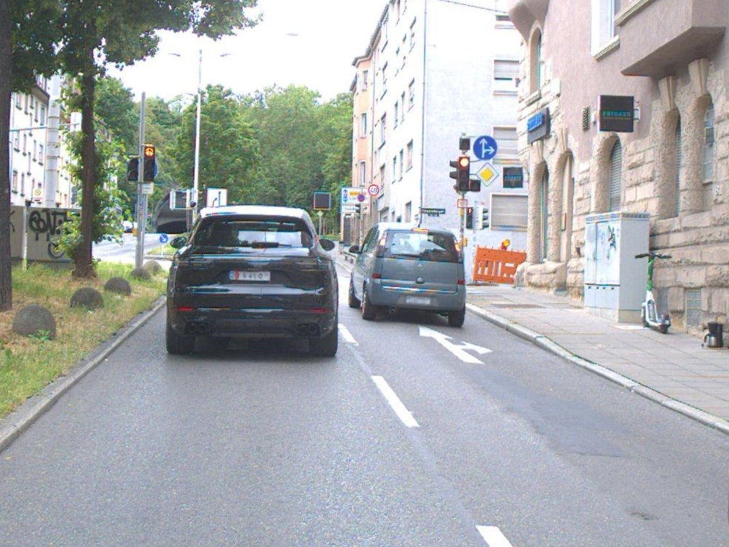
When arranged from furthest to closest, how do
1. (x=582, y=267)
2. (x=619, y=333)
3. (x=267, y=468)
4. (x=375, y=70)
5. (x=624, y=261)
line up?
(x=375, y=70) → (x=582, y=267) → (x=624, y=261) → (x=619, y=333) → (x=267, y=468)

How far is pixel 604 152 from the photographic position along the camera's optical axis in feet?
79.1

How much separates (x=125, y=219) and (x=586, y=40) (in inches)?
408

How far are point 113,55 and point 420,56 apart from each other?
109ft

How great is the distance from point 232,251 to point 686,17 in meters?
8.62

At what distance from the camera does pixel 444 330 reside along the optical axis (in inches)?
717

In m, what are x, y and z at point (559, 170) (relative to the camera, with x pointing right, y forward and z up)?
(4.49, 27.63, 2.27)

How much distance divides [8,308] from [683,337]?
9.67 metres

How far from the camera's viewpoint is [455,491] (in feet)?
22.8

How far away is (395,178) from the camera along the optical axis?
62.3 metres

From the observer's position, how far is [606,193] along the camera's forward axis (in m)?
24.2

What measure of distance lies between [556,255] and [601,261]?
20.2 ft

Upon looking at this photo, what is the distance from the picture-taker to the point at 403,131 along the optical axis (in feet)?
192

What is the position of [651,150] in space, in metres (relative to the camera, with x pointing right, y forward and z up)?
(5.03, 21.06, 2.07)

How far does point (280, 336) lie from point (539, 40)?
19168 mm

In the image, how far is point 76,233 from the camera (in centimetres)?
2507

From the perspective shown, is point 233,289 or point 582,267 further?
point 582,267

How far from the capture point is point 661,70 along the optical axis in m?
20.5

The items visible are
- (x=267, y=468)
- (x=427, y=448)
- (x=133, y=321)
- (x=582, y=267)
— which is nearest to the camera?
(x=267, y=468)

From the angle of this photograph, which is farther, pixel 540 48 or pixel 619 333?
pixel 540 48

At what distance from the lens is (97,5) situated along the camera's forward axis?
2048cm

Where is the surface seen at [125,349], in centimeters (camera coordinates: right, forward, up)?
(-279, 1377, -85)

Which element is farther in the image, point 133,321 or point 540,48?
point 540,48
